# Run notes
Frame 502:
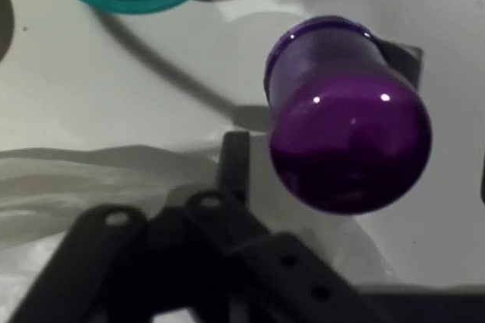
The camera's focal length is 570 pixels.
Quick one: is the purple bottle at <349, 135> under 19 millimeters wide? no
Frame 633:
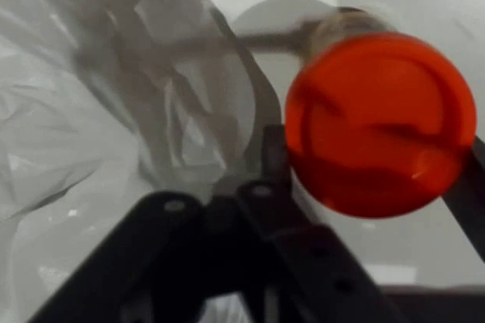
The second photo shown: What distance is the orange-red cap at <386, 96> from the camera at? Estimated at 144 millimeters.
